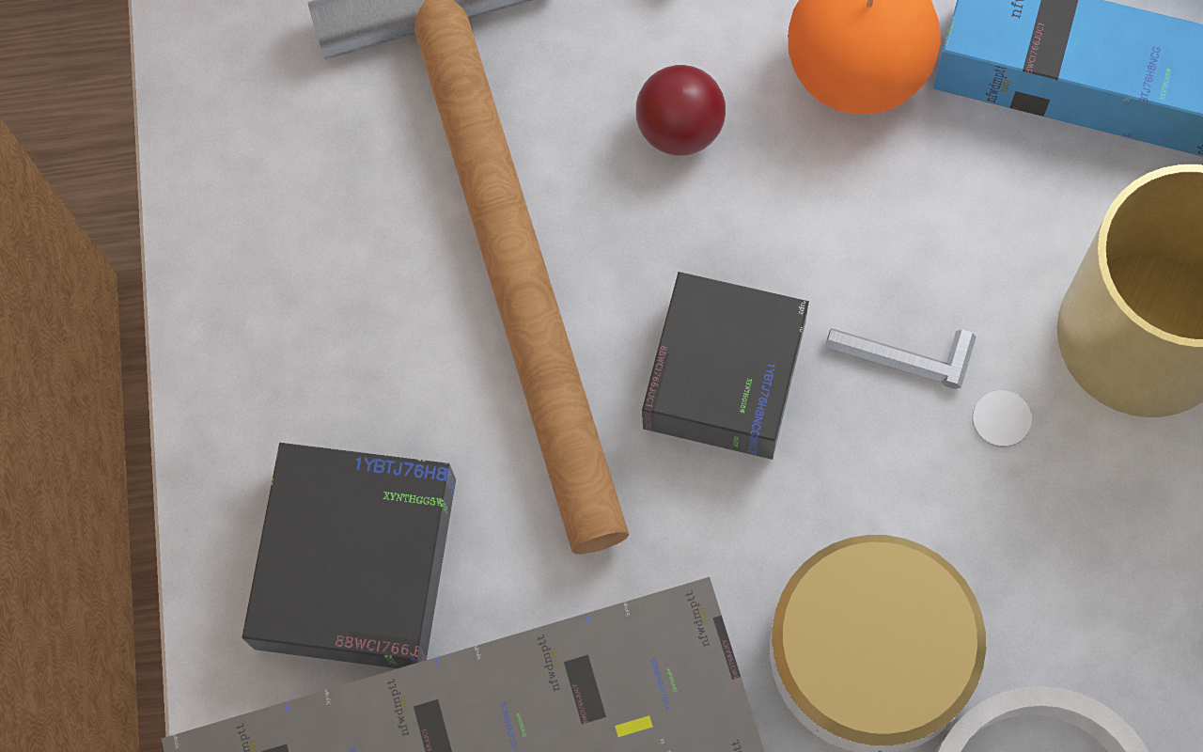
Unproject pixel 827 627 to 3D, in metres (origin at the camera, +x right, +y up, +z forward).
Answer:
(0.090, -0.100, 0.822)

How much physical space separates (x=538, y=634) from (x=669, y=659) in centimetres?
5.4

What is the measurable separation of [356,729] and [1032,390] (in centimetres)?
31.9

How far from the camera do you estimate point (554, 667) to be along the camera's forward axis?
2.704ft

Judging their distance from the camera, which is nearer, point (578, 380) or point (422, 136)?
point (578, 380)

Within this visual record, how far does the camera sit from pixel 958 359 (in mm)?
883

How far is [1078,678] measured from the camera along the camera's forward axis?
0.847 meters

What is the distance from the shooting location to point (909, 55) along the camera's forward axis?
88.0cm

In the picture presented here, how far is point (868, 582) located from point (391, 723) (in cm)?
19.8

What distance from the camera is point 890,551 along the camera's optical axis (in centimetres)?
83.1

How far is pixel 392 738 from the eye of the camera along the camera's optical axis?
81.8 centimetres

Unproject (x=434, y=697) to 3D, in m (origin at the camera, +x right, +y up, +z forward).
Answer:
(-0.066, -0.128, 0.822)

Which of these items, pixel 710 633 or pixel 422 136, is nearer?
pixel 710 633

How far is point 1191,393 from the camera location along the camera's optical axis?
851mm

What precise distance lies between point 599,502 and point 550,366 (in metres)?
0.063

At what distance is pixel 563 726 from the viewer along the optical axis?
2.681ft

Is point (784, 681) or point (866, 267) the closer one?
point (784, 681)
